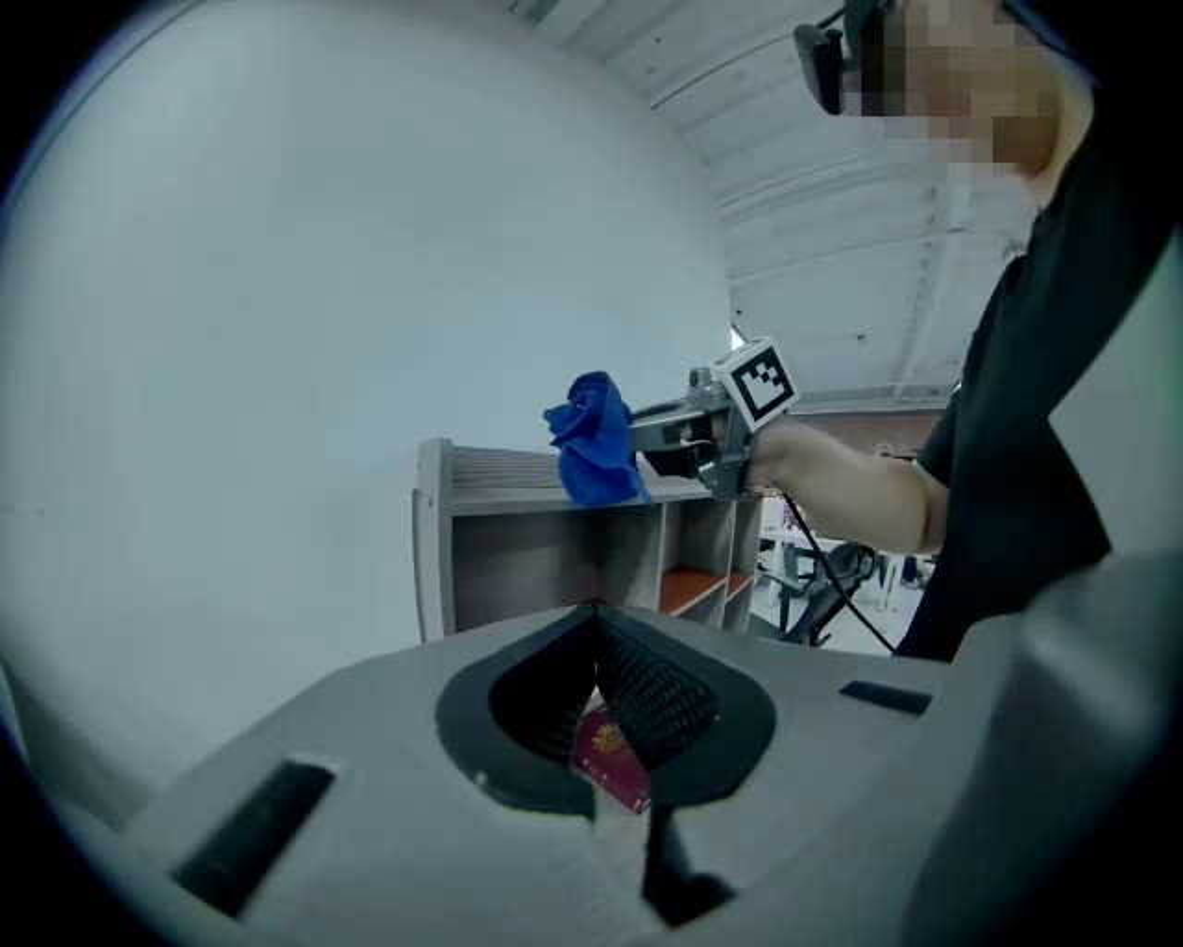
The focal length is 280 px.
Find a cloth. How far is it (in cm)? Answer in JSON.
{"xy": [597, 441], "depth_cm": 25.1}
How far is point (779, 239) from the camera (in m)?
1.341
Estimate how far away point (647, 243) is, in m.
0.602
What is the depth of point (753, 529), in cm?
79.2
